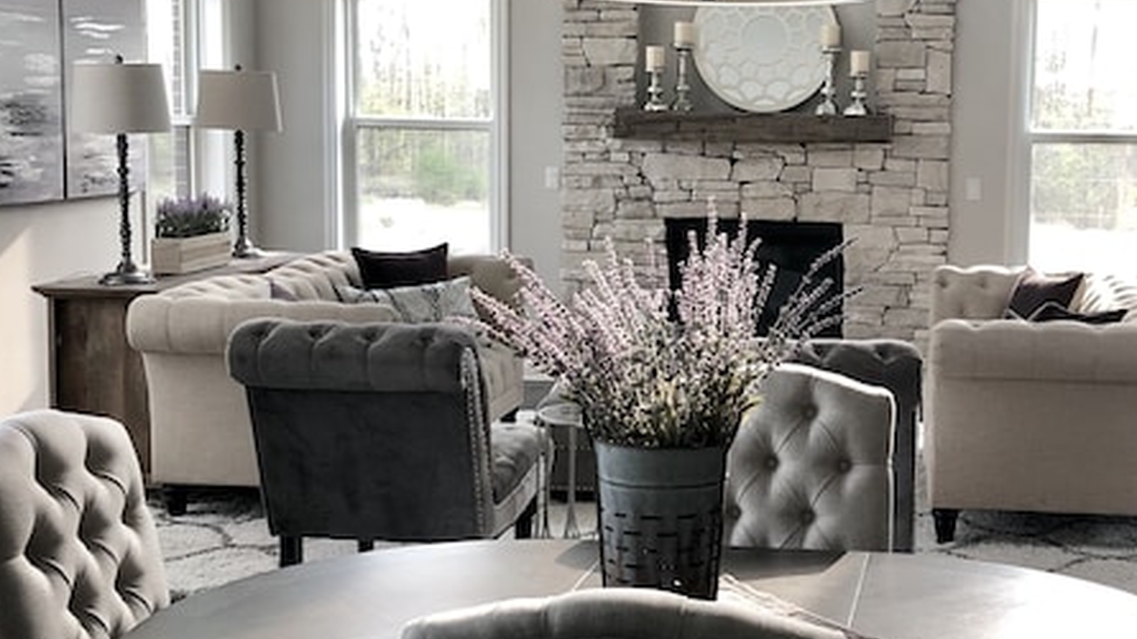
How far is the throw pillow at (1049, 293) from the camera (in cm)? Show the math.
Edges: (1006, 316), (1084, 276)
Physical size ≈ 35.4 cm
Apparent size = √((1084 - 1006)² + (316 - 276)²) = 88 px
Focal length ≈ 1770 px
Distance = focal length × physical size / apparent size = 1770 × 35.4 / 88 = 712.0 cm
